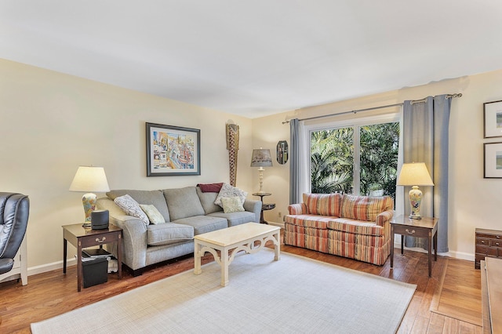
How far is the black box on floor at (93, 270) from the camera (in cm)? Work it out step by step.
Opposite edges: (95, 257), (95, 285)
Physical size: about 29.5 cm
Size in the image = 285 - 257 = 28 px
Focal length: about 250 px
Distance from the camera = focal length * physical size / size in the image = 250 * 29.5 / 28 = 263.4 cm
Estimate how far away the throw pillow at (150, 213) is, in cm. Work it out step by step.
Opposite edges: (140, 204), (165, 222)
Physical size: about 41.9 cm
Size in the image = sqrt((165 - 140)^2 + (222 - 204)^2) = 31 px
Distance from the camera = focal length * physical size / size in the image = 250 * 41.9 / 31 = 337.9 cm
